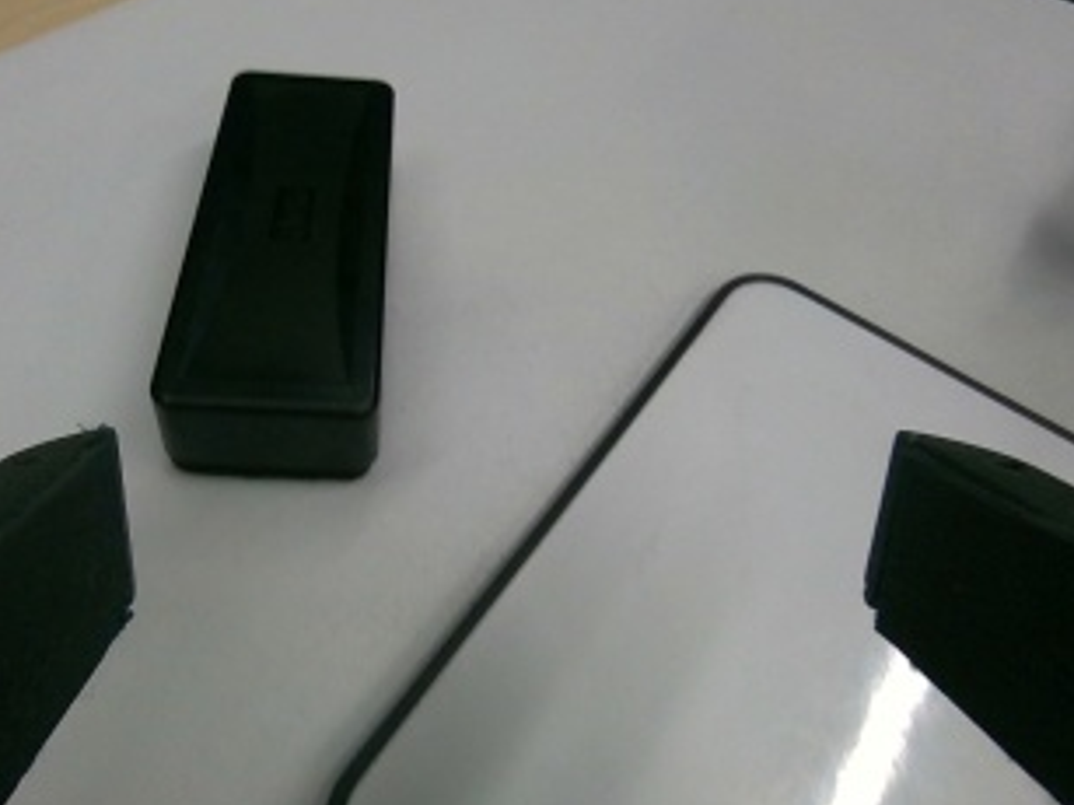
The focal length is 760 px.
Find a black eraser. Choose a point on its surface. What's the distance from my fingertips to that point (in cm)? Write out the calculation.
Where the fingertips would meet: at (495, 456), depth ≈ 11.4 cm
Black eraser: at (274, 341), depth ≈ 17.6 cm
Ahead = object depth - fingertip depth = 17.6 - 11.4 = 6.2 cm
Right of the fingertips ≈ -4.6 cm
Down from the fingertips ≈ -2.3 cm
Distance = √(ahead² + right² + down²) = √(6.2² + (-4.6)² + (-2.3)²) = 8.1 cm
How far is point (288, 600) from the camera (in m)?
0.17
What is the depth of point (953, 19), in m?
0.34
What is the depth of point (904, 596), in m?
0.08
